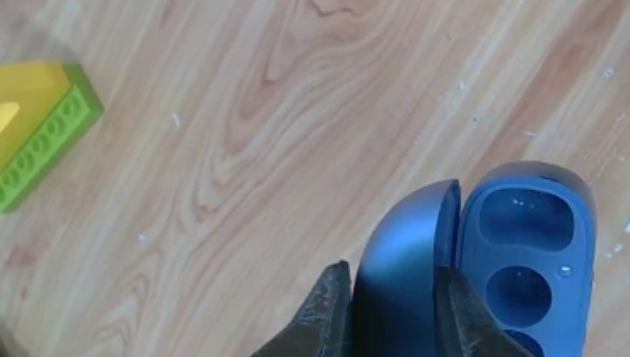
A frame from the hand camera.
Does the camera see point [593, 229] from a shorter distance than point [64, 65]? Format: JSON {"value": true}
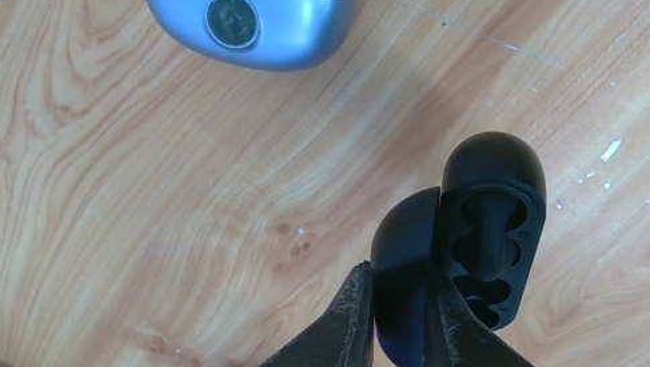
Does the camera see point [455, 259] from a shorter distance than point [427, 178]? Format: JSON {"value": true}
